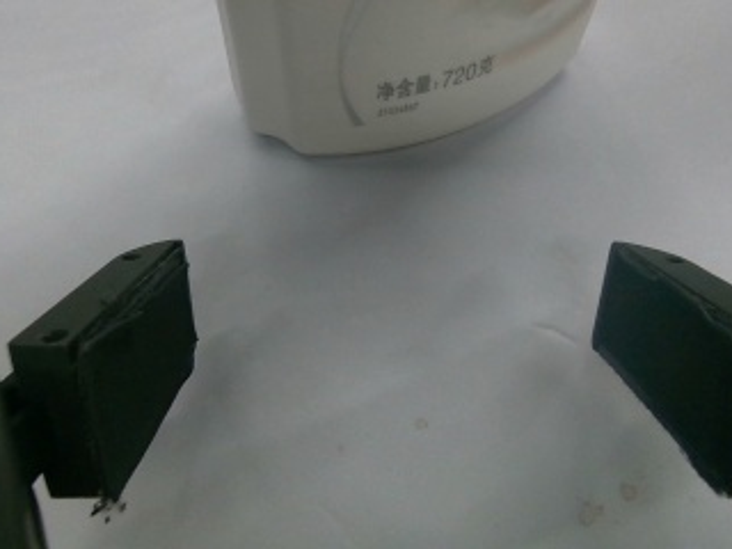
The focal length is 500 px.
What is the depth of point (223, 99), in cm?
14.8
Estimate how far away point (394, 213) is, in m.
0.129
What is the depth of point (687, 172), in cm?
13.2
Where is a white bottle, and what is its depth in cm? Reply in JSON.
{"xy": [369, 74], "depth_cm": 11.0}
